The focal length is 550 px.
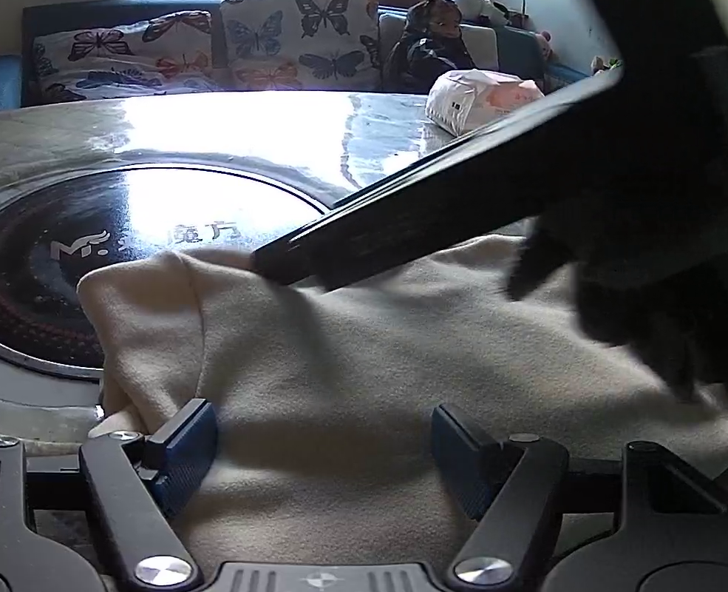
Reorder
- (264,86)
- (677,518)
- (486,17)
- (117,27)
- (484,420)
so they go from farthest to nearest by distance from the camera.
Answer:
(486,17) > (264,86) > (117,27) > (484,420) > (677,518)

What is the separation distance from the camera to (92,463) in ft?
0.28

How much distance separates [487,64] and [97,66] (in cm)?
157.9

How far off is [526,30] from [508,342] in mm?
2930

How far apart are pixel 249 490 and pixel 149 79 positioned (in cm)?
170.8

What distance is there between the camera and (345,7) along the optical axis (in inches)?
72.53

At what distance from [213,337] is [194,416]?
56mm

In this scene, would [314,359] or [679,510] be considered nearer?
[679,510]

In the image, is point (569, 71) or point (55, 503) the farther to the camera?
point (569, 71)

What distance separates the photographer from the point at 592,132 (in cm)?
12.5

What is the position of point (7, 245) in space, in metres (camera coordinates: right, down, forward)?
(-0.203, -0.028, 0.265)

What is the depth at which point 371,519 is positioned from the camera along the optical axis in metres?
0.14

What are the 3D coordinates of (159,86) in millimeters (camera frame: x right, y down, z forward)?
(-625, -647, 1521)

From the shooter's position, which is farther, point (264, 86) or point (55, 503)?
point (264, 86)

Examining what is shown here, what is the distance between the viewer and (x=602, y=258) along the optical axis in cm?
15.2

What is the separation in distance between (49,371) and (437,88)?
49.5 centimetres

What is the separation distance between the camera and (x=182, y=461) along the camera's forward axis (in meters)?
0.12

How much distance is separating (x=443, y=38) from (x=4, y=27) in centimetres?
163.0

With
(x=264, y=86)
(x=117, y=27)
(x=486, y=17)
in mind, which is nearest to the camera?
(x=117, y=27)

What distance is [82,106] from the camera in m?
0.50

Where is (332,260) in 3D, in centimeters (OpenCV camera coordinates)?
(-1.0, -1.1, 17.2)

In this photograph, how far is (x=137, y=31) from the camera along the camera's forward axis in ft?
4.99

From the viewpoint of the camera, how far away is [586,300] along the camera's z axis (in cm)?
16.6
